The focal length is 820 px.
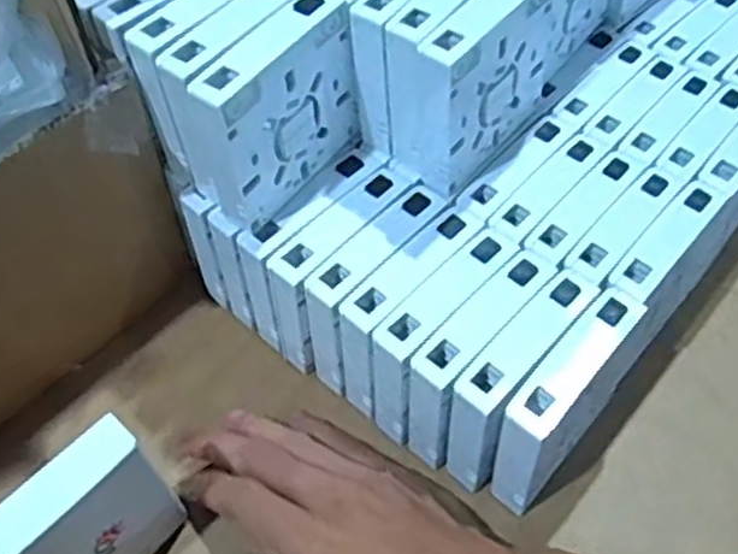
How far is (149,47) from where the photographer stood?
35.5 centimetres

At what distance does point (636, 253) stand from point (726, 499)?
0.133 metres

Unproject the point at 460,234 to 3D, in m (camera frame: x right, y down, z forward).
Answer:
(0.045, -0.021, 0.399)

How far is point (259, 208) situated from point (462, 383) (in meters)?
0.129

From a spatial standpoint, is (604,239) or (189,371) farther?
(189,371)

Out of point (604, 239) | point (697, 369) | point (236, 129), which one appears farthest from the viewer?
point (697, 369)

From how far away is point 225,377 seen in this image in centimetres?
45.0

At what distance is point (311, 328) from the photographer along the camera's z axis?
0.412m

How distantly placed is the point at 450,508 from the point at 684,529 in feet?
0.385

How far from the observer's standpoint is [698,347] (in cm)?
45.5

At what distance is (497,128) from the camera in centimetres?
42.1

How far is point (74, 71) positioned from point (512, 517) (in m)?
0.294

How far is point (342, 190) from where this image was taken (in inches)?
16.47

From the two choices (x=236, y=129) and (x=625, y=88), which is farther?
(x=625, y=88)

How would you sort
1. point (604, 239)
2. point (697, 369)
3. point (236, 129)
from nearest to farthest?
point (236, 129)
point (604, 239)
point (697, 369)

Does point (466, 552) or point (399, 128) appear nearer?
point (466, 552)

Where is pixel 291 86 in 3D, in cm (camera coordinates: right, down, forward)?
(-3.5, -8.7, 36.9)

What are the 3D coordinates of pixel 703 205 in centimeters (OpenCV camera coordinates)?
(16.8, -3.6, 40.2)

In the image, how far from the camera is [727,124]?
436 mm

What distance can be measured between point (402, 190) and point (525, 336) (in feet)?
0.333

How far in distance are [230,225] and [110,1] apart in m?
0.116

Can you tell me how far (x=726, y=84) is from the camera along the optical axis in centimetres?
45.5

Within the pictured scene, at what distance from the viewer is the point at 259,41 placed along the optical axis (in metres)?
0.355
